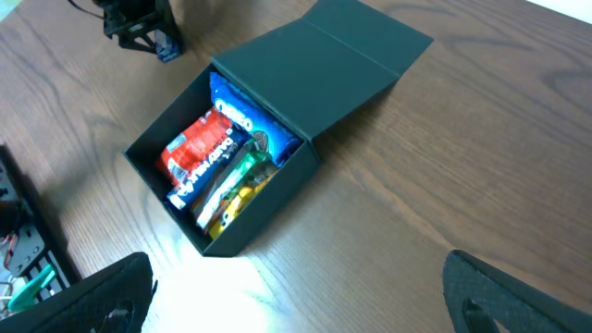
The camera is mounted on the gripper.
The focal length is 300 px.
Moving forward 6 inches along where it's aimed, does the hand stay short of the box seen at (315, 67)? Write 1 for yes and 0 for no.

1

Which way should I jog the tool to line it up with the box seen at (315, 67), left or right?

Looks like right.

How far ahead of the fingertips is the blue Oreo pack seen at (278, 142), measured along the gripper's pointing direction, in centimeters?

26.3 centimeters in the pointing direction.

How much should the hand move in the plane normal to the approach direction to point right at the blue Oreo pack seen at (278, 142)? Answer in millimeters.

Move 19 millimeters left and 53 millimeters down.

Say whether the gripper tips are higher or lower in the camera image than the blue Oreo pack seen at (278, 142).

The gripper tips are lower in the camera image.

